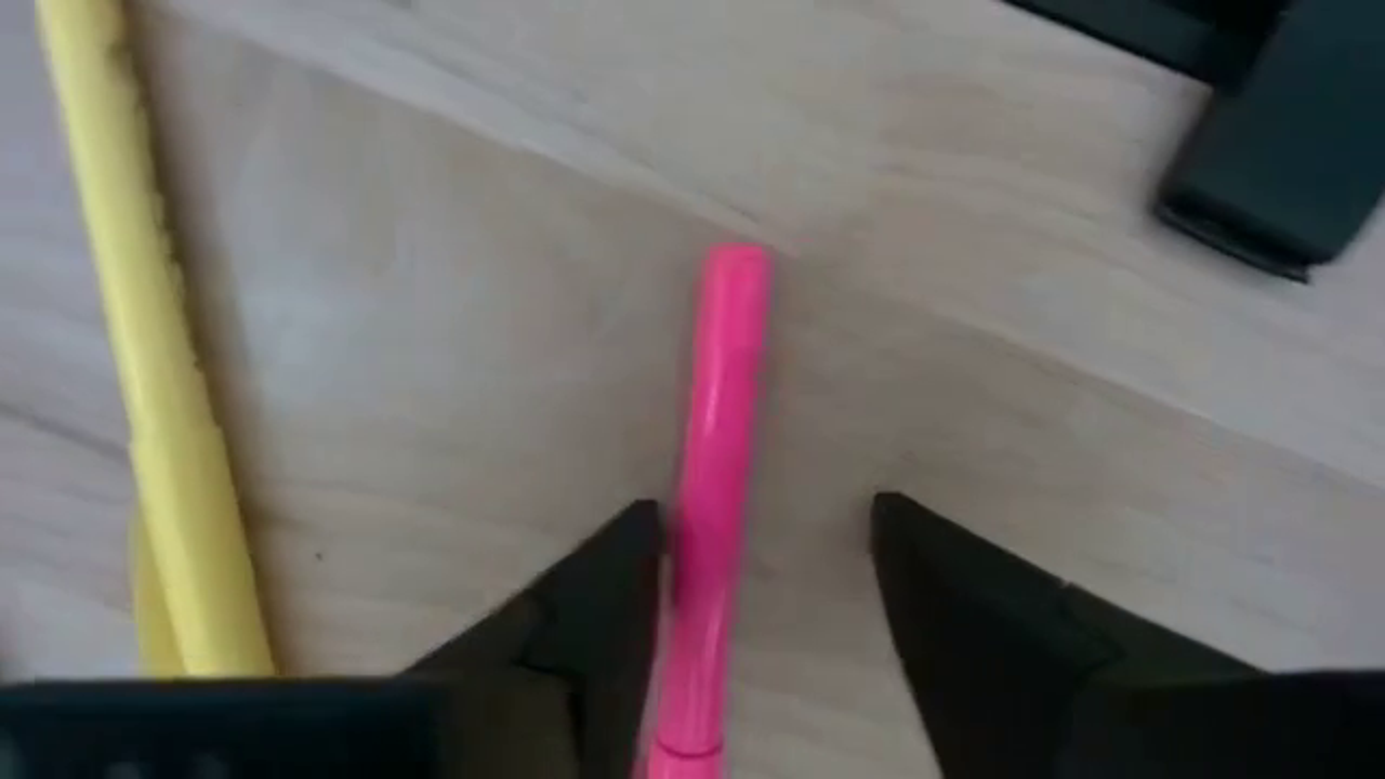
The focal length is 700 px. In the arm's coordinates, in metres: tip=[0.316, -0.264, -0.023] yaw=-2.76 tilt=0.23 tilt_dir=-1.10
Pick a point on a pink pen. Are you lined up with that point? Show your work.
Pink pen: pixel (719, 436)
Spot straight below the gripper: (763, 519)
Gap right in the picture ≈ -0.007 m
Gap up in the picture ≈ 0.017 m
Picture right, in the arm's axes = (cos(yaw), sin(yaw)) = (cos(-2.76), sin(-2.76)) = (-0.928, -0.372)
Picture up, in the arm's axes = (-sin(yaw), cos(yaw)) = (0.372, -0.928)
Move = gap right × picture right + gap up × picture up = -0.007 × (-0.928, -0.372) + 0.017 × (0.372, -0.928) = (0.013, -0.013) m
Goal = tip + move = (0.316, -0.264) + (0.013, -0.013) = (0.329, -0.277) m
Distance to move = √(0.013² + (-0.013)²) = 0.018 m
Lined up (within 0.02 m)? 0.018 < 0.02, so yes
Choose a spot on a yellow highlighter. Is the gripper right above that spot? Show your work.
Yellow highlighter: pixel (152, 368)
Spot straight below the gripper: (763, 519)
Gap right in the picture ≈ -0.077 m
Gap up in the picture ≈ 0.026 m
Picture right, in the arm's axes = (cos(yaw), sin(yaw)) = (cos(-2.76), sin(-2.76)) = (-0.928, -0.372)
Picture up, in the arm's axes = (-sin(yaw), cos(yaw)) = (0.372, -0.928)
Move = gap right × picture right + gap up × picture up = -0.077 × (-0.928, -0.372) + 0.026 × (0.372, -0.928) = (0.081, 0.005) m
Goal = tip + move = (0.316, -0.264) + (0.081, 0.005) = (0.397, -0.259) m
Distance to move = √(0.081² + 0.005²) = 0.081 m
Lined up (within 0.02 m)? 0.081 ≥ 0.02, so no
